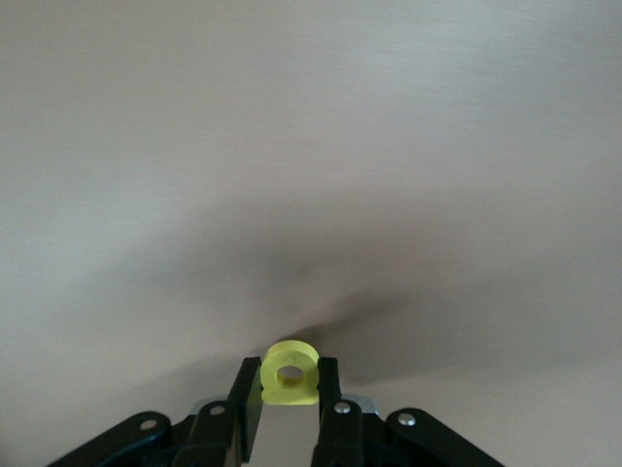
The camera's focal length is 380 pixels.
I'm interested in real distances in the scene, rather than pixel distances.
straight-line distance pixel <511, 249> to pixel <334, 408>: 9.0 centimetres
closer: pixel <334, 408> or pixel <385, 382>: pixel <334, 408>
pixel <172, 57> depth estimate: 14.8 centimetres
closer to camera (pixel <131, 140> vs pixel <592, 80>): pixel <592, 80>
pixel <537, 300> depth: 14.9 centimetres
pixel <511, 249> depth (from camera): 14.6 centimetres
